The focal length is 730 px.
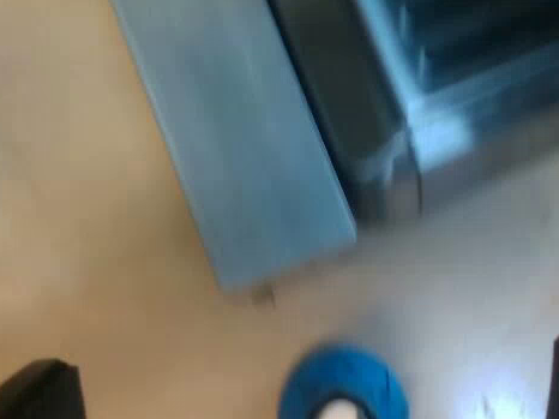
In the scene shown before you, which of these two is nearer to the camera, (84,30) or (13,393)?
(13,393)

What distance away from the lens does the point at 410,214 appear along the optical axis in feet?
0.89

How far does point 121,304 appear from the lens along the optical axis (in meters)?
0.31

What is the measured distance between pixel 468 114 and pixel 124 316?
0.16 m

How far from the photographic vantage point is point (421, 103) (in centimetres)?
24.2

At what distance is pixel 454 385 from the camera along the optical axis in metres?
0.29

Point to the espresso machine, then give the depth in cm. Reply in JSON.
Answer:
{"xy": [437, 85], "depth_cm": 24.4}

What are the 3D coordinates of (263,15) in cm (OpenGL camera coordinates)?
(-0.6, 6.9, -26.4)

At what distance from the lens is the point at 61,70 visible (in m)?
0.33

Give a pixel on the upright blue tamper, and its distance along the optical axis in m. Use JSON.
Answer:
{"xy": [343, 414], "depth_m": 0.274}

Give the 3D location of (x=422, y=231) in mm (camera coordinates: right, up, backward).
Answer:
(59, -9, -301)

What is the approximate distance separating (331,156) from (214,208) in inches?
1.78

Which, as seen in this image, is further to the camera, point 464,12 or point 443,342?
point 443,342

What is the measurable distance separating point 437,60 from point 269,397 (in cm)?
14.8

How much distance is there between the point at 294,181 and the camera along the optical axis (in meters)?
0.25

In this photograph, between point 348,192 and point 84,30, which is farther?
point 84,30

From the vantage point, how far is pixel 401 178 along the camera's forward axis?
0.813ft

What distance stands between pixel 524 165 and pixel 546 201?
0.02 meters

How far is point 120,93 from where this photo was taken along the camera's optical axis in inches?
12.80

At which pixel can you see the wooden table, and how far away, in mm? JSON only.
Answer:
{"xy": [42, 171], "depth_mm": 323}
